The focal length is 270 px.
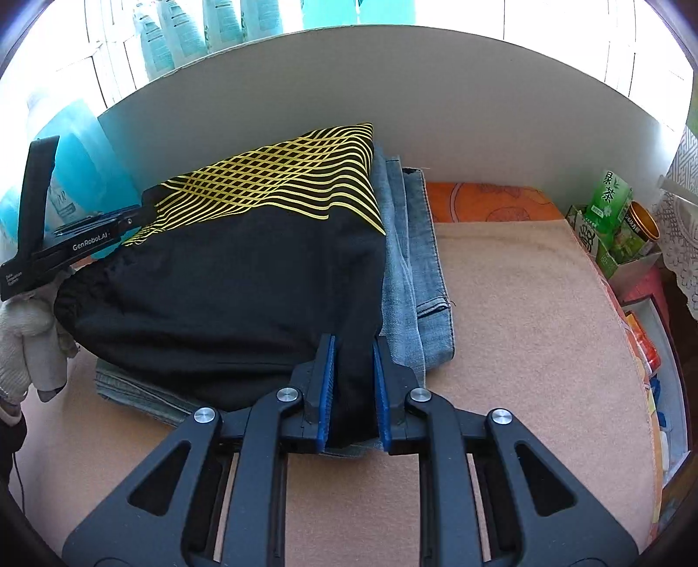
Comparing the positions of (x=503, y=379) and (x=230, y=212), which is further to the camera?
(x=230, y=212)

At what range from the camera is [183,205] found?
0.206 m

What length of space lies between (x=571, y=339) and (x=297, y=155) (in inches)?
10.52

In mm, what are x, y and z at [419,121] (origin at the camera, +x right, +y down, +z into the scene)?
(71, -161, 239)

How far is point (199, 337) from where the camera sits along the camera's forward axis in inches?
4.50

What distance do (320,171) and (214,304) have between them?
4.49 inches

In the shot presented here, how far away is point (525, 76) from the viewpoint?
0.179 metres

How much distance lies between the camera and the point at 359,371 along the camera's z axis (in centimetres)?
10.3

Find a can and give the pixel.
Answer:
(611, 217)

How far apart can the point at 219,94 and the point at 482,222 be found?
303mm

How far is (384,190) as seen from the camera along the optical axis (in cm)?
19.2

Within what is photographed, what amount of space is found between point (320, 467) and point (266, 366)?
7.4 centimetres

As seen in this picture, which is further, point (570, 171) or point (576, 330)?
point (570, 171)

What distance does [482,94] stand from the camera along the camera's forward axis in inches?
8.12

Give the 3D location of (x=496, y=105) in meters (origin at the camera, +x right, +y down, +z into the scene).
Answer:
(0.157, -0.183, 0.213)

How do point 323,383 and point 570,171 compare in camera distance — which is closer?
point 323,383

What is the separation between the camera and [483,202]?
0.893 ft

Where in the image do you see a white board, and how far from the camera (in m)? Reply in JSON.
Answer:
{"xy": [392, 87], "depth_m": 0.212}

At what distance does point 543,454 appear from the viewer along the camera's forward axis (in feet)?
0.147
